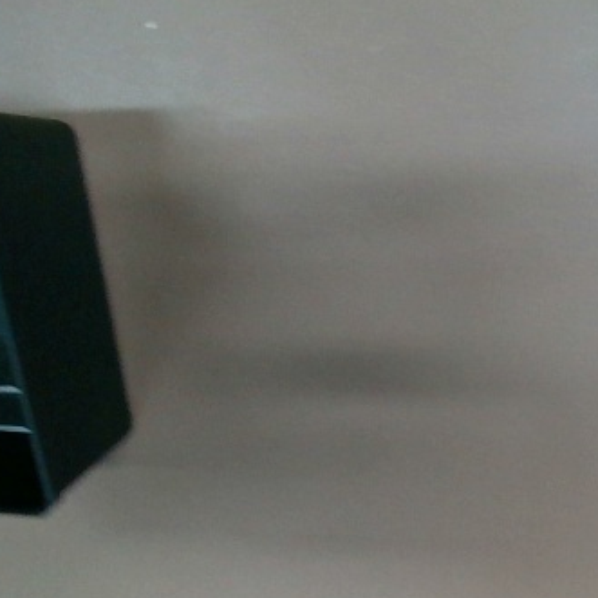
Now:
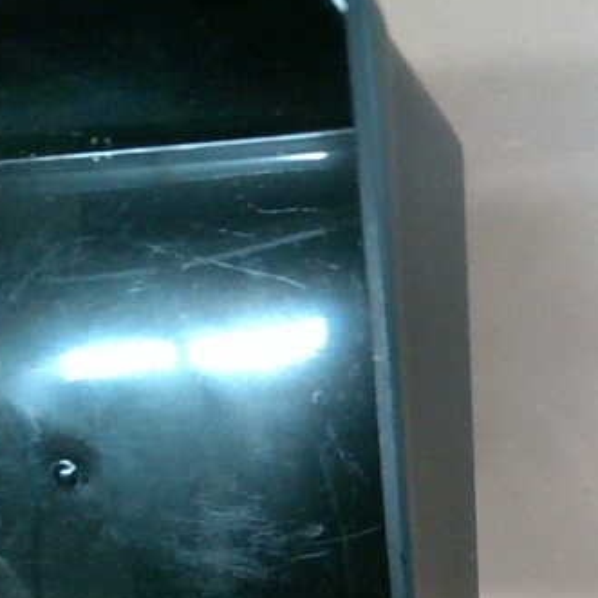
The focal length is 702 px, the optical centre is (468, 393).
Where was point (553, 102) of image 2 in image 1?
[404, 13]
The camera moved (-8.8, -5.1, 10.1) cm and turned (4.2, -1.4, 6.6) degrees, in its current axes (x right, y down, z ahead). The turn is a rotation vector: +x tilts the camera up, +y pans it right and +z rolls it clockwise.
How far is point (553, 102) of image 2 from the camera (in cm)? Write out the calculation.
In image 1: (404, 13)
Lens distortion: small
With the camera's turn undone = (404, 13) rotated by (-4.2, 1.4, -6.6) degrees = (384, 86)
Parallax in x = 384 - 553 = -169 px
Pixels from centre = 384 - 468 = -84 px
Depth = (focal length × move right - pixels from centre × move ahead) / parallax = (702 × (-8.8) - (-84) × 10.1) / (-169) = (-6177.6 - (-848.4)) / (-169) = -5329.2 / (-169) = 31.5 cm
